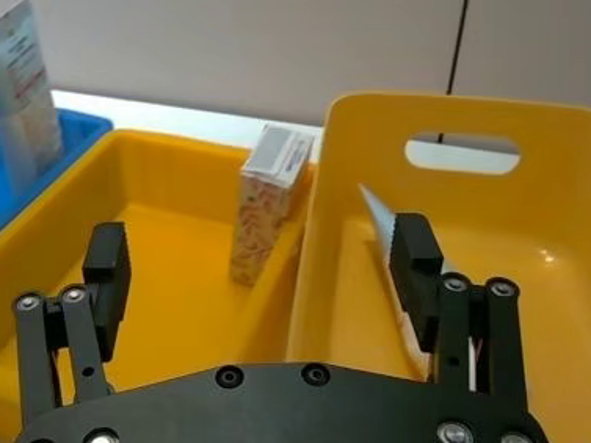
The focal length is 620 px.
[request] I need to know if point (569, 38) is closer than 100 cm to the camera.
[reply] Yep
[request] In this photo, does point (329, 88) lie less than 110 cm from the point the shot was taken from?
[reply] Yep
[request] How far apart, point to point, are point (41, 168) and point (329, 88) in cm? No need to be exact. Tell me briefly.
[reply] The segment joining point (41, 168) and point (329, 88) has a length of 30 cm.
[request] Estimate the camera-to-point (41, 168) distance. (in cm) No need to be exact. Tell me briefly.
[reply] Point (41, 168) is at a depth of 43 cm.
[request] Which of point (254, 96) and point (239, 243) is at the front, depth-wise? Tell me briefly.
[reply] Of point (254, 96) and point (239, 243), the shallower in depth is point (239, 243).
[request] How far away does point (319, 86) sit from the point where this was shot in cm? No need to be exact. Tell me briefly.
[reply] The estimated depth of point (319, 86) from the camera is 62 cm.
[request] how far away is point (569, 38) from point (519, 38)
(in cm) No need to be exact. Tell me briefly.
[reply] Point (519, 38) and point (569, 38) sit about 4 cm from each other.
